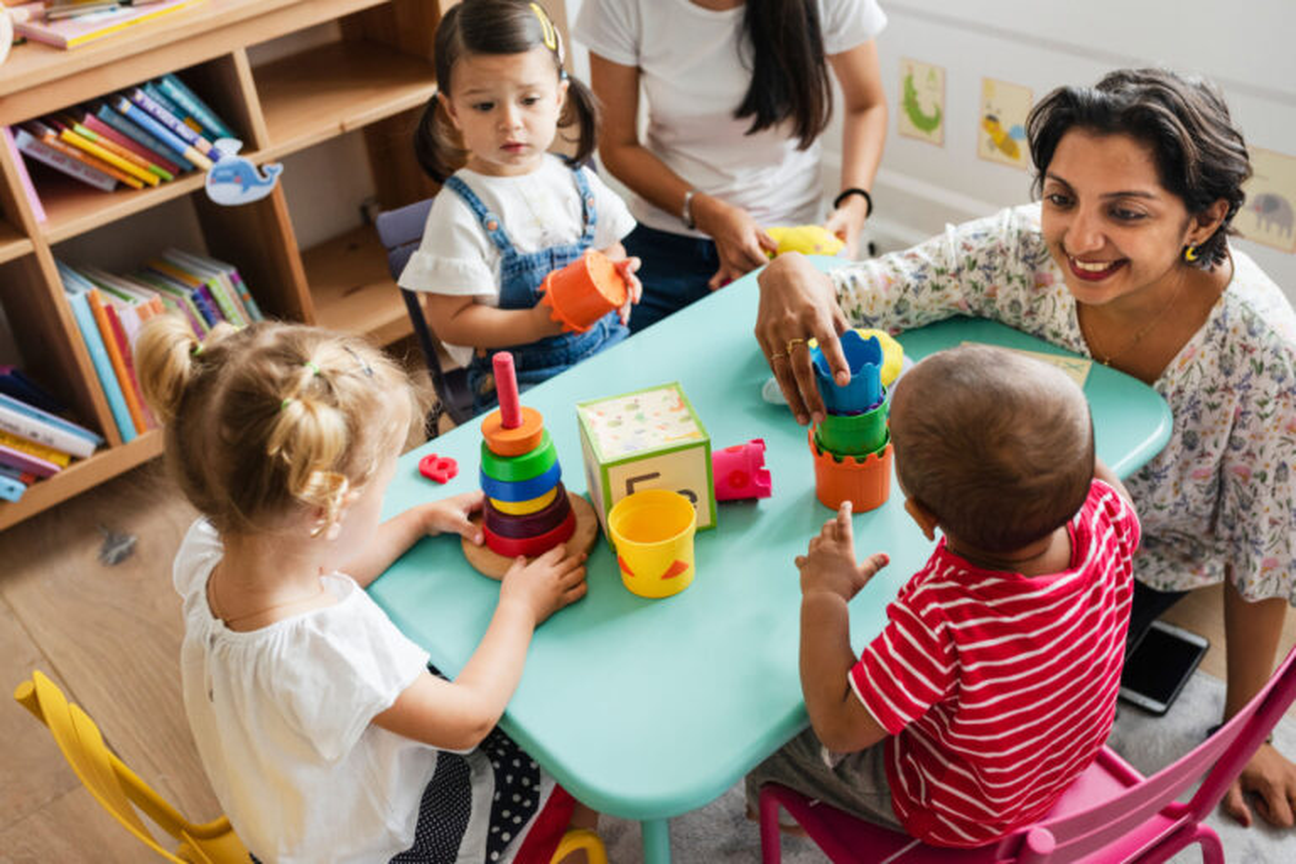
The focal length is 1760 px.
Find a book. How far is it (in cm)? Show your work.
Position in the image: (117, 356)
Opposite edges: (93, 289), (142, 431)
Size in pixels = sqrt((142 - 93)^2 + (431 - 289)^2) = 150 px
True size: about 22.5 cm
Depth = focal length * true size / size in pixels = 1760 * 22.5 / 150 = 264.0 cm
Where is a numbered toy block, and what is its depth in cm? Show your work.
Position in the image: (647, 449)
Opposite edges: (576, 414), (711, 480)
Size in pixels = sqrt((711 - 576)^2 + (480 - 414)^2) = 150 px
True size: about 14.0 cm
Depth = focal length * true size / size in pixels = 1760 * 14.0 / 150 = 164.3 cm
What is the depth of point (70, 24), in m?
2.41
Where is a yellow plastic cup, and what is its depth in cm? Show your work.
Position in the image: (653, 542)
Opposite edges: (648, 490), (660, 596)
Size in pixels = sqrt((660 - 648)^2 + (596 - 490)^2) = 107 px
True size: about 9.8 cm
Depth = focal length * true size / size in pixels = 1760 * 9.8 / 107 = 161.2 cm
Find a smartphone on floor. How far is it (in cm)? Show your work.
Position in the image: (1161, 667)
Opposite edges: (1133, 704), (1188, 631)
Size in pixels = sqrt((1188 - 1133)^2 + (704 - 631)^2) = 91 px
True size: about 11.6 cm
Depth = focal length * true size / size in pixels = 1760 * 11.6 / 91 = 224.4 cm
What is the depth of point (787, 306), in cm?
183.7
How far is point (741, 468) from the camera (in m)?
1.69
